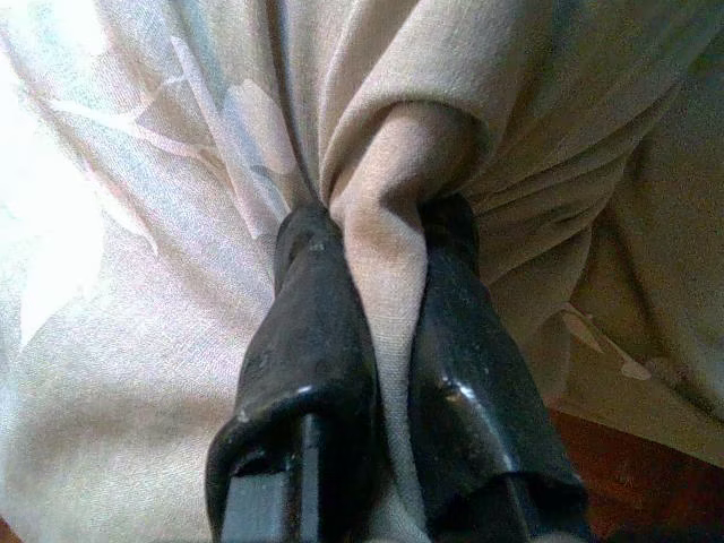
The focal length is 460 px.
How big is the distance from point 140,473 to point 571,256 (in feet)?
0.370

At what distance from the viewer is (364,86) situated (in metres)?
0.062

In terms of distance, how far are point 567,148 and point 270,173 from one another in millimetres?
57

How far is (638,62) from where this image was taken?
72mm

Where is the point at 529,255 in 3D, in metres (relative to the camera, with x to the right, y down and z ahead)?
(0.041, -0.003, 0.108)

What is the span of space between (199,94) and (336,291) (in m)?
0.060

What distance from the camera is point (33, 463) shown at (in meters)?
0.094

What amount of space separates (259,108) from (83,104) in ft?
0.177

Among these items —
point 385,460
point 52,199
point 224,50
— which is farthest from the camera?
point 52,199

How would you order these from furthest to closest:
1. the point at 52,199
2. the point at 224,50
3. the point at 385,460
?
the point at 52,199
the point at 224,50
the point at 385,460

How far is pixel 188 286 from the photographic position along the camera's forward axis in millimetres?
98

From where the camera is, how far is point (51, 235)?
107 mm

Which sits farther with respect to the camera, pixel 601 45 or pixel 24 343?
pixel 24 343

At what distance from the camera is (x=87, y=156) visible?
0.108m

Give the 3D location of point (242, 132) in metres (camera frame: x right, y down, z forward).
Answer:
(-0.024, -0.027, 0.090)

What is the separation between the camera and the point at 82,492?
3.55 inches

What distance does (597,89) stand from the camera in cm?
7.3

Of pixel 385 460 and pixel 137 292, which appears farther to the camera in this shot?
pixel 137 292

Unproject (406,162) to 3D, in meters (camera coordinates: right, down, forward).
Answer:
(0.006, -0.014, 0.061)

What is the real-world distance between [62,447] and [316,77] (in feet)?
0.295

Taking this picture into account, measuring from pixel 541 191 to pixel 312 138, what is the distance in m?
0.048

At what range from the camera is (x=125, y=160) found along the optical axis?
0.104 metres
